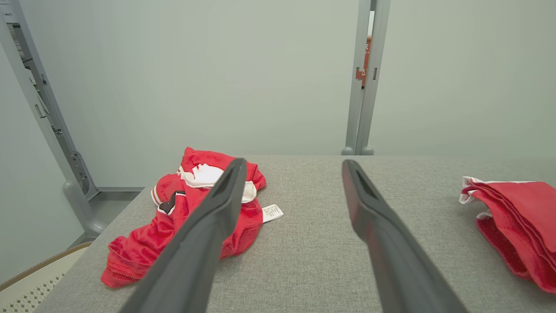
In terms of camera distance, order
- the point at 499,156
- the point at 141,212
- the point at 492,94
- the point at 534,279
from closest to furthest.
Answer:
1. the point at 534,279
2. the point at 141,212
3. the point at 492,94
4. the point at 499,156

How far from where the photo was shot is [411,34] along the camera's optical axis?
63.2 centimetres

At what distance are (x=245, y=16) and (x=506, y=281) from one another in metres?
0.733

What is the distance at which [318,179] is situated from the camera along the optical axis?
1.317ft

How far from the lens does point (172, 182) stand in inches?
13.60

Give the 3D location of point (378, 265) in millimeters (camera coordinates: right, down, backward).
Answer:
(30, 33, -70)

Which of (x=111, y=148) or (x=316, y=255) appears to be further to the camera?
(x=111, y=148)

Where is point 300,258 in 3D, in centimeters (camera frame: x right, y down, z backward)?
(2.6, 11.5, -26.8)

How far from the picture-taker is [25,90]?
53.8 centimetres

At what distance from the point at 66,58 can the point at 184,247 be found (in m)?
0.955

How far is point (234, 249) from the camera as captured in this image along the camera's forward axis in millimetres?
251

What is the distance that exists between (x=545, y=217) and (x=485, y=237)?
0.207ft

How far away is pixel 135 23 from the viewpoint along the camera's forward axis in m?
0.661

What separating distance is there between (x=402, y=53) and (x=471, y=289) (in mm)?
631

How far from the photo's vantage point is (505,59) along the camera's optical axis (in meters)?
0.639

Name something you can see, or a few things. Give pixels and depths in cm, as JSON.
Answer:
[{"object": "folded garment", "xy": [539, 225], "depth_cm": 21.9}, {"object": "crumpled garment", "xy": [167, 219], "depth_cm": 28.5}]

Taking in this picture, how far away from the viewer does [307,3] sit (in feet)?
2.027
